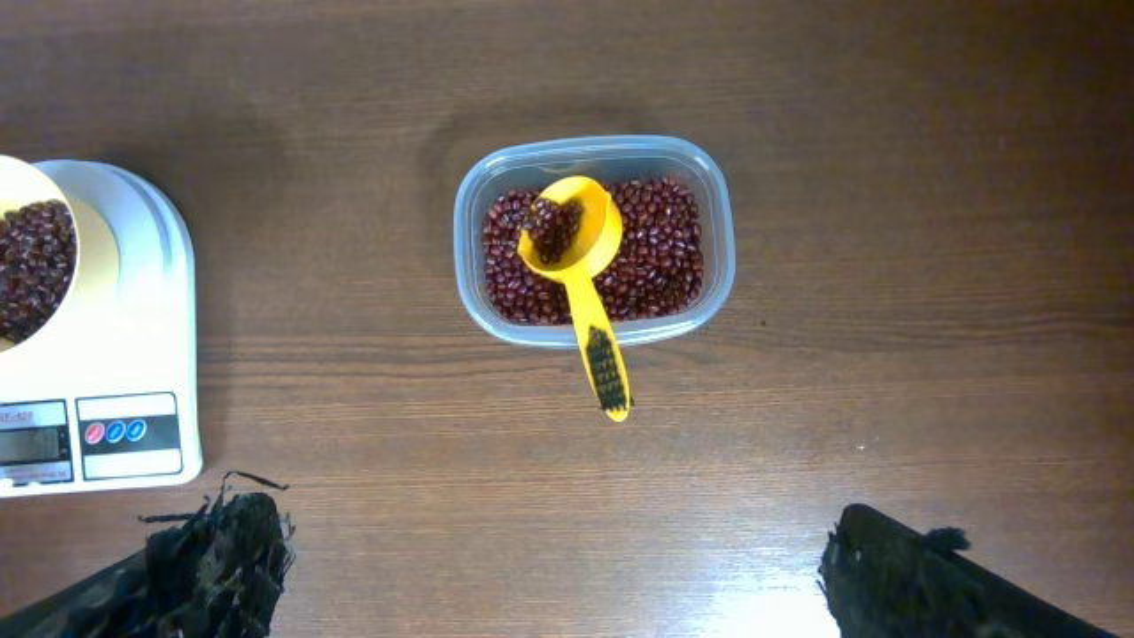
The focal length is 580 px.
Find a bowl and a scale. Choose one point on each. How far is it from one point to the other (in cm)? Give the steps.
Bowl: at (612, 158), depth ≈ 34.6 cm
Scale: at (100, 374), depth ≈ 37.8 cm
Difference across the image ≈ 36.2 cm
Depth difference = 37.8 - 34.6 = 3.2 cm
Total distance = sqrt(difference across the image^2 + depth difference^2) = sqrt(36.2^2 + 3.2^2) = 36.3 cm
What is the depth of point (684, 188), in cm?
36.2
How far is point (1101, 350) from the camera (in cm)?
39.2
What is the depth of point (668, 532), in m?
0.384
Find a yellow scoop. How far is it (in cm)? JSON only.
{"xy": [592, 248], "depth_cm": 33.1}
